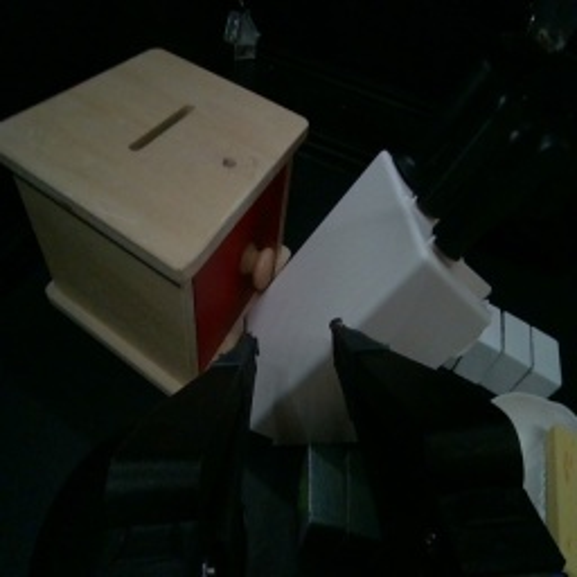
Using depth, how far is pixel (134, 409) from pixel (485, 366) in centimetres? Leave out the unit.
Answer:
27.4
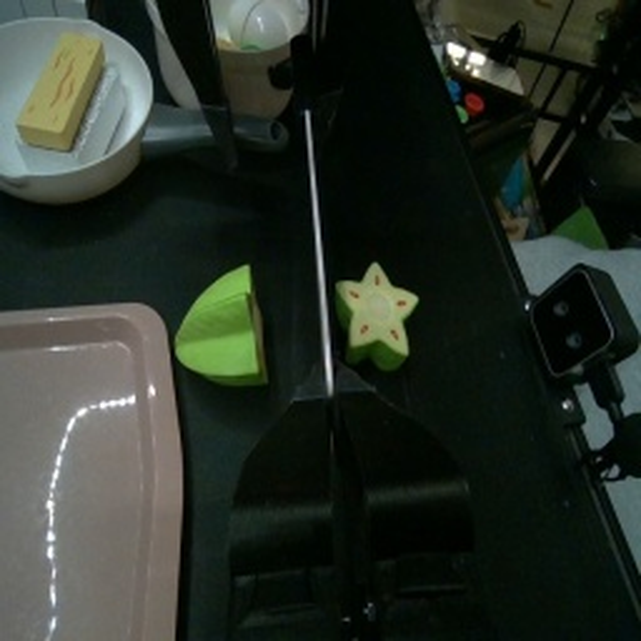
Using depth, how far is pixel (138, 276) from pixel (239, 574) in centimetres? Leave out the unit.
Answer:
19.7
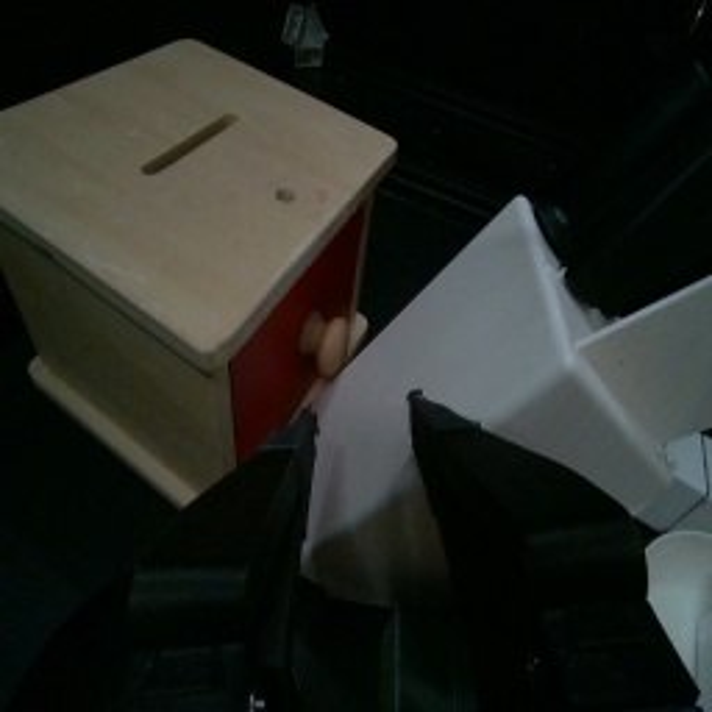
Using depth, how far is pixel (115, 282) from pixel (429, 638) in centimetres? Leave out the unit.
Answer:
15.9
